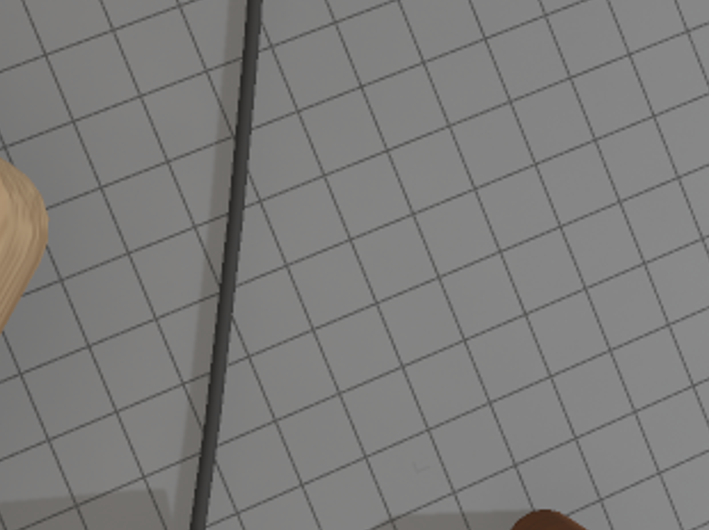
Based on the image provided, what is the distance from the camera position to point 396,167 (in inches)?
6.95

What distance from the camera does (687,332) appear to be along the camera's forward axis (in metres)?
0.18

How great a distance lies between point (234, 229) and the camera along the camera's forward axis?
16.7cm

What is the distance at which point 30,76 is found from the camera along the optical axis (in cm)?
16.6

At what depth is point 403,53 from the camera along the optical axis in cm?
17.9

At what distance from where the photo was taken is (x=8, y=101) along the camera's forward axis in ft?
0.54

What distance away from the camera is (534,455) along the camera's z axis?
17.7cm
